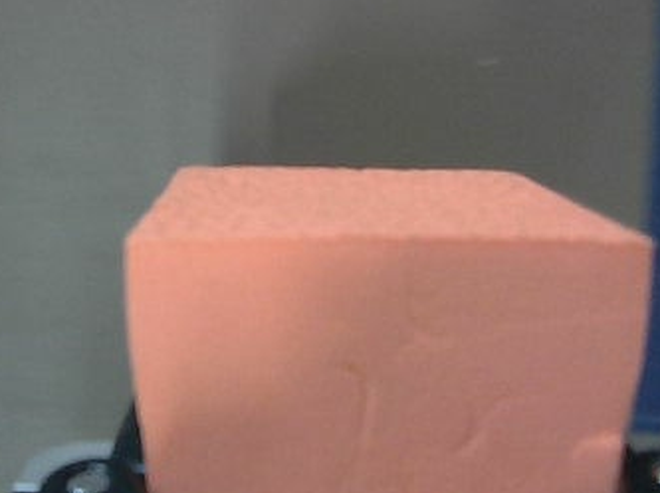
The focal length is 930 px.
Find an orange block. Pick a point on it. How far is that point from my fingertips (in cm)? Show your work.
Where the fingertips would meet: at (354, 396), depth ≈ 15.9 cm
Orange block: at (387, 361), depth ≈ 11.2 cm
Ahead = object depth − fingertip depth = 11.2 − 15.9 = -4.7 cm
Right of the fingertips ≈ 0.1 cm
Down from the fingertips ≈ -1.6 cm
Straight-line distance = √(ahead² + right² + down²) = √((-4.7)² + 0.1² + (-1.6)²) = 5.0 cm
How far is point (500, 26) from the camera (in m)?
0.217
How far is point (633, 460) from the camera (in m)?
0.111
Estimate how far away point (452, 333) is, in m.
0.111
